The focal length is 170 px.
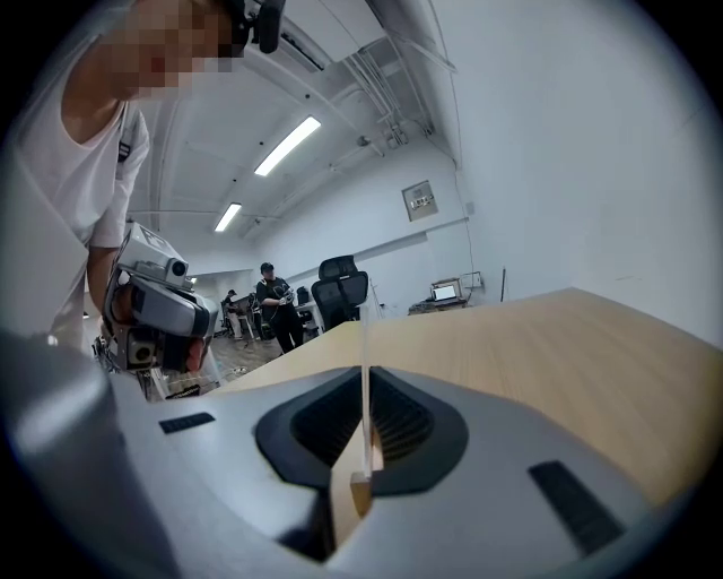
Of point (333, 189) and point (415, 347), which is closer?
point (415, 347)

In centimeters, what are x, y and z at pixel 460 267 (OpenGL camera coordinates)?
(136.2, 27.4, -228.2)

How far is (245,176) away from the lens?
2.44m

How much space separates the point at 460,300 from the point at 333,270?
154.9cm

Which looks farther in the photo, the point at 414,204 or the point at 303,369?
the point at 414,204

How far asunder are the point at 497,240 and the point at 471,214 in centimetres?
91.6

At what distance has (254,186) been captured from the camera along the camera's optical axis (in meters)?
2.73

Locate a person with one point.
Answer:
(276, 302)

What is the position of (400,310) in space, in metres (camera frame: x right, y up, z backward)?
(0.595, -0.416, -2.906)

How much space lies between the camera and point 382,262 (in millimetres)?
2909

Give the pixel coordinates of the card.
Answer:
(365, 363)

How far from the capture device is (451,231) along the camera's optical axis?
88.24 inches

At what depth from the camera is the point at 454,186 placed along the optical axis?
6.750 ft

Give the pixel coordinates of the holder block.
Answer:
(359,493)

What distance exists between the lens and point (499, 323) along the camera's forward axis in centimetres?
38.0

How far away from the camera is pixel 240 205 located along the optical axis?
2492 mm

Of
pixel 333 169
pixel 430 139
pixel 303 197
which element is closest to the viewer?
pixel 430 139

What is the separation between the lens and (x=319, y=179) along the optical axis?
2.90 metres

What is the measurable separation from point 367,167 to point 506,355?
10.607ft

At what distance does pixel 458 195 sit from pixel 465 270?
3.560ft
